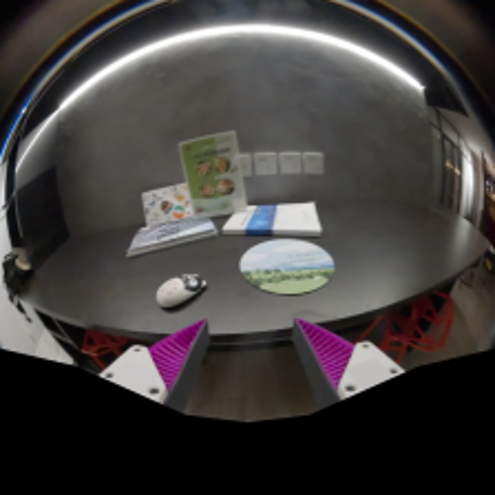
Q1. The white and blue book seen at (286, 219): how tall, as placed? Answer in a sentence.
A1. As it sits, the white and blue book seen at (286, 219) is 3.0 cm tall.

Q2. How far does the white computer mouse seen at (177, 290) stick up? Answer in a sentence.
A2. In this pose, the height of the white computer mouse seen at (177, 290) is 3.5 cm.

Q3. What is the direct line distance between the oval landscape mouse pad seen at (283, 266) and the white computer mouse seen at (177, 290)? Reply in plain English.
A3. Straight-line distance, the oval landscape mouse pad seen at (283, 266) to the white computer mouse seen at (177, 290): 23.2 cm.

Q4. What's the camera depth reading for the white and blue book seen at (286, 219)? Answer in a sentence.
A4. The white and blue book seen at (286, 219) sits 61.8 cm from the camera.

